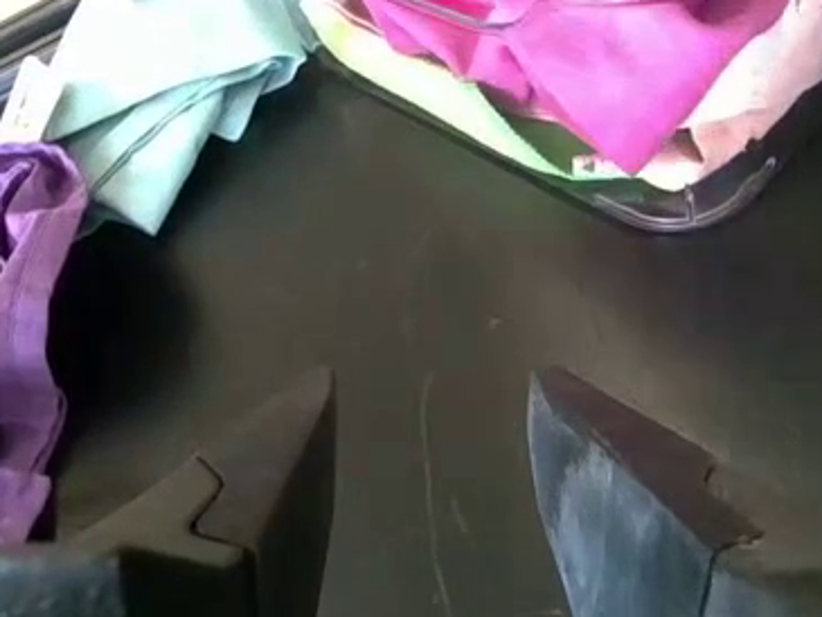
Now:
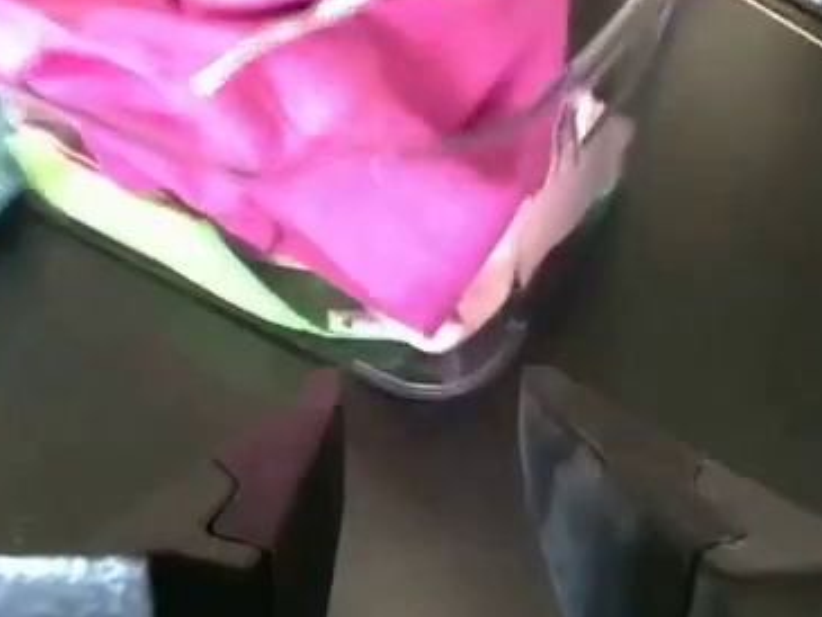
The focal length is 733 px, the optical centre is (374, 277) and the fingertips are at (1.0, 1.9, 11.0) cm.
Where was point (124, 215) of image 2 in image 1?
[403, 73]
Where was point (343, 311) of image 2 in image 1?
[585, 157]
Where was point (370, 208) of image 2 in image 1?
[591, 58]
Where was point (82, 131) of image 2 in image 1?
out of view
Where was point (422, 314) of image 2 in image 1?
[637, 157]
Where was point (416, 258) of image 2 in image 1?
[634, 104]
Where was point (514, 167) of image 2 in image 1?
[742, 6]
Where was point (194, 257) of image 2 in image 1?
[462, 111]
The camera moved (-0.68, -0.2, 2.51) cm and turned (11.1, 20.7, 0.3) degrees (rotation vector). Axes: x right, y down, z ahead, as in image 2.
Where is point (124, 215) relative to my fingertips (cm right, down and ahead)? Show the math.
Same point in image 1: (403, 73)
Lens distortion: small
Without the rotation = (403, 73) rotated by (-11.1, -20.7, -0.3) degrees = (132, 215)
Parallax in x = 132 - 124 = 8 px, too small to triangulate
Depth ≈ 25.1 cm
Right of the camera = (x - centre x) × depth / focal length = (124 - 374) × 25.1 / 733 = -8.6 cm
Down from the camera = (y - centre y) × depth / focal length = (215 - 277) × 25.1 / 733 = -2.1 cm
From the fingertips = (right, down, depth) - fingertips = (-8.6, -2.1, 25.1) - (1.0, 1.9, 11.0) = (-9.6, -4.0, 14.1) cm
Between the fingers? no
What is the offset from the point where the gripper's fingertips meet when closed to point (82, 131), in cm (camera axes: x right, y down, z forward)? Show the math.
Same point in image 1: out of view, so can't triangulate
Depth ≈ 22.7 cm
Right of the camera = (x - centre x) × depth / focal length = (82 - 374) × 22.7 / 733 = -9.0 cm
Down from the camera = (y - centre y) × depth / focal length = (131 - 277) × 22.7 / 733 = -4.5 cm
From the fingertips = (right, down, depth) - fingertips = (-9.0, -4.5, 22.7) - (1.0, 1.9, 11.0) = (-10.0, -6.4, 11.7) cm
Between the fingers? no
